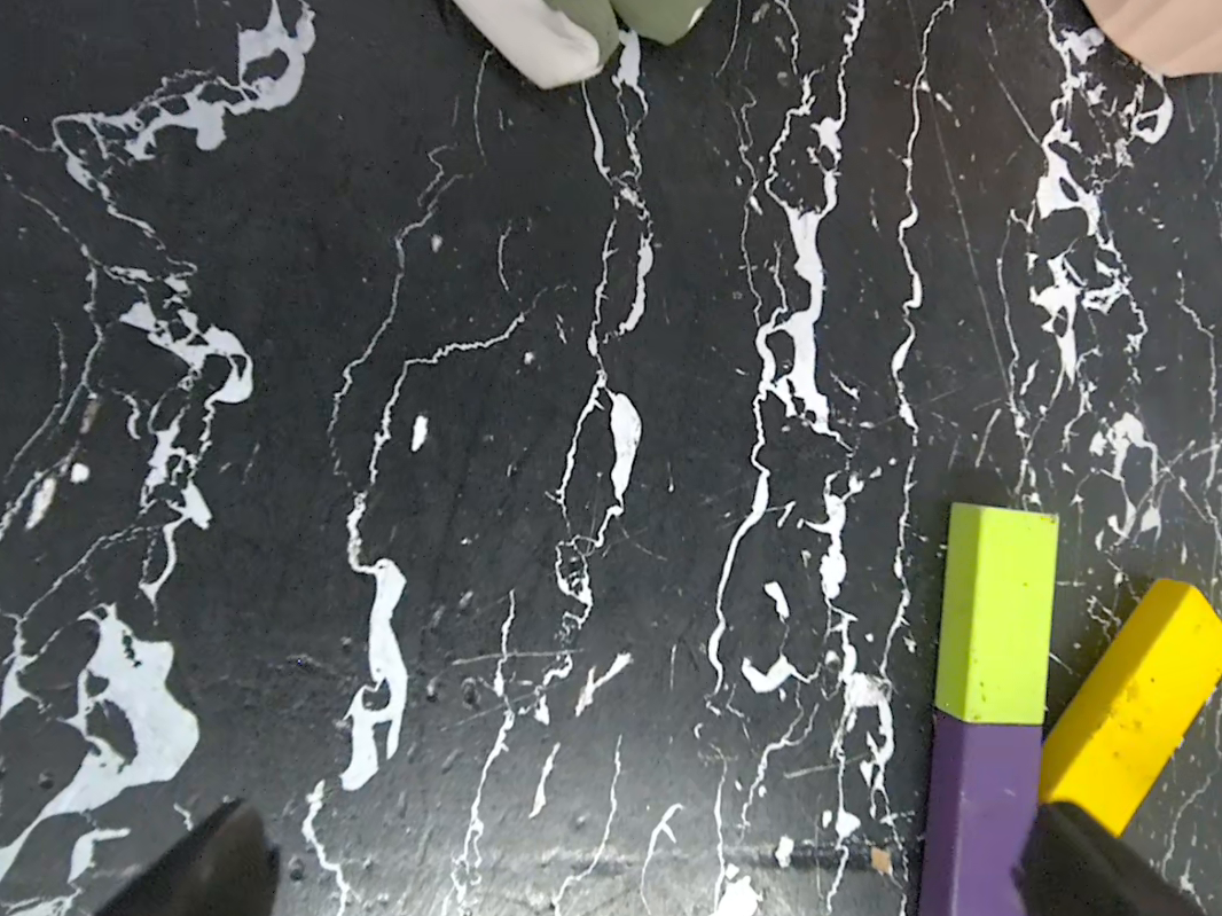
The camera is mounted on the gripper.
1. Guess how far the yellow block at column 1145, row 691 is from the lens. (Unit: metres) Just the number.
0.250
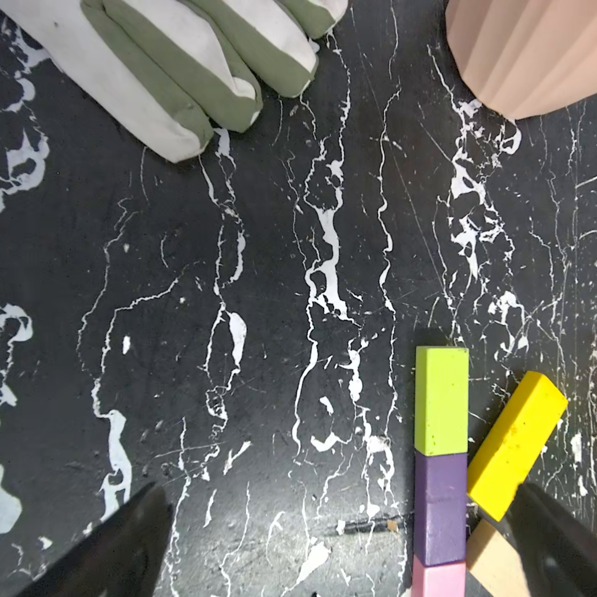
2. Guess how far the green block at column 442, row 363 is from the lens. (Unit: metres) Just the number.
0.213
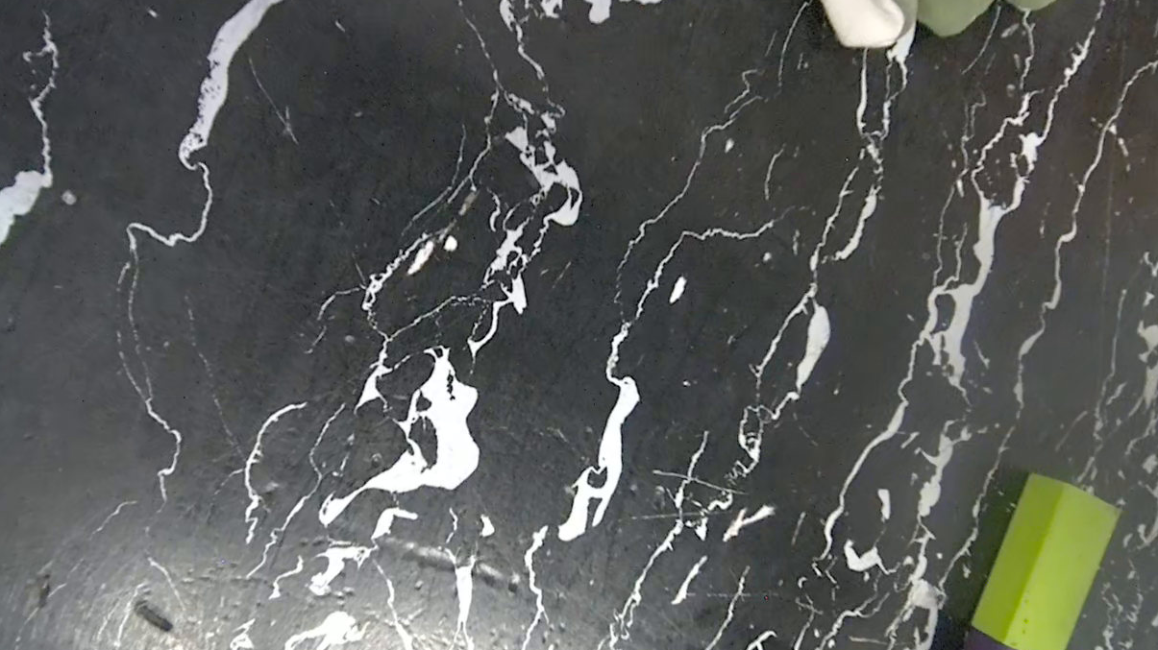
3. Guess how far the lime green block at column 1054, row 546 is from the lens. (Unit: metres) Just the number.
0.236
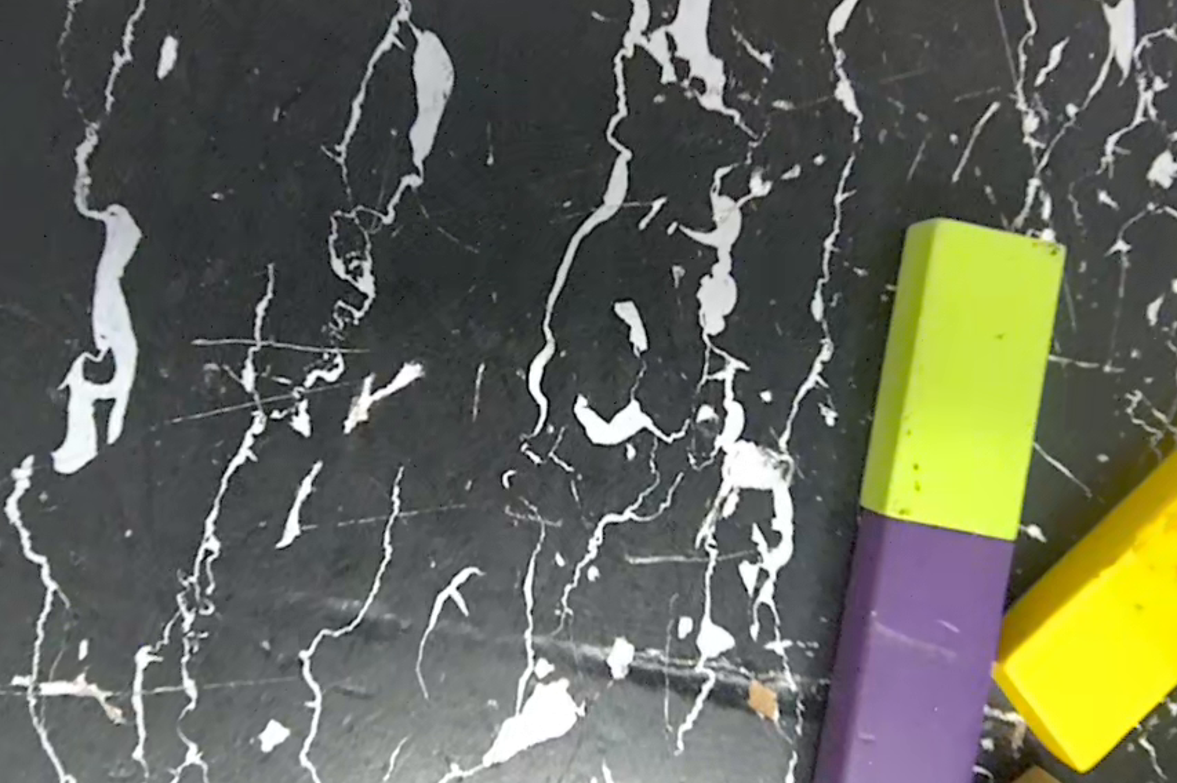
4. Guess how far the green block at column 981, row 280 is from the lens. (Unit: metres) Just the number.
0.196
